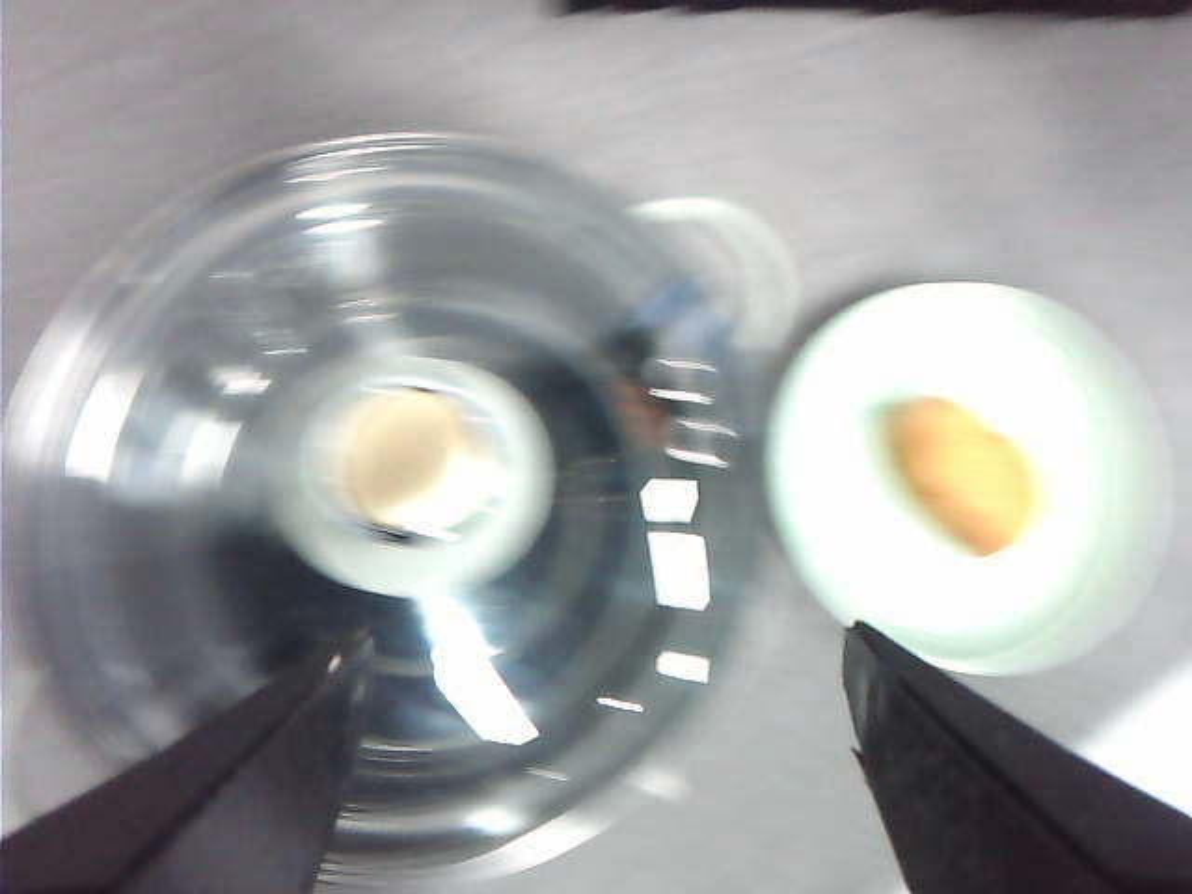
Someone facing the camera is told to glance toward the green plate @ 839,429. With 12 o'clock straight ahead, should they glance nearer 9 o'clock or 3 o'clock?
9 o'clock
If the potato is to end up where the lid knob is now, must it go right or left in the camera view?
left
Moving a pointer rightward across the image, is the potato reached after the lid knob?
yes
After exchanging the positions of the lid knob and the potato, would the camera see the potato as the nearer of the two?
yes
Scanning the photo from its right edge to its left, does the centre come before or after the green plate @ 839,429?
after
